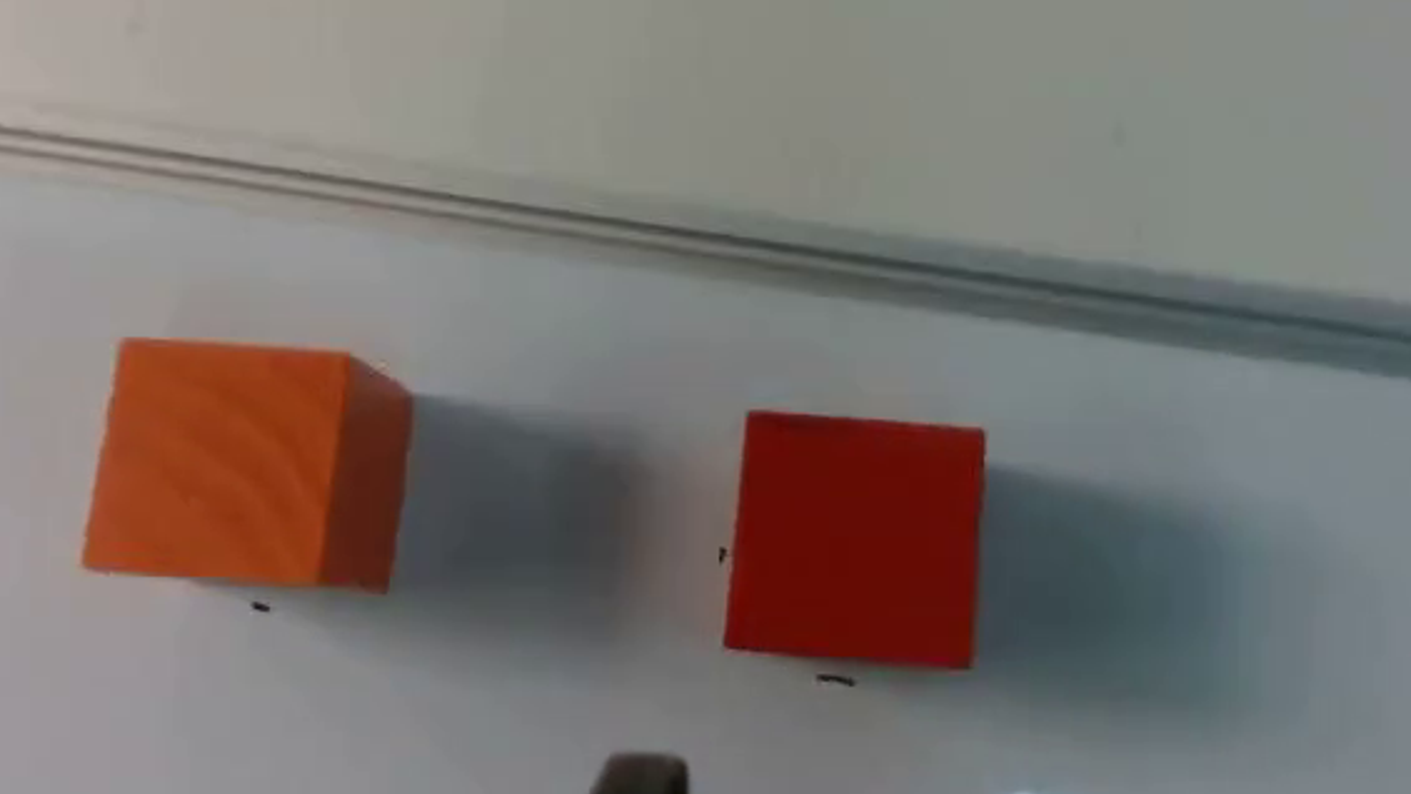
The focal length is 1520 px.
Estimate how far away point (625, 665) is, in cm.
36.5
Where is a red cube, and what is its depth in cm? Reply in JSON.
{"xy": [857, 510], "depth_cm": 31.5}
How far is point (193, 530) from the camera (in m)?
0.321
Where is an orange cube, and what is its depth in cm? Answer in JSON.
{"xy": [253, 460], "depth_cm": 32.3}
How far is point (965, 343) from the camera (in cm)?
37.4
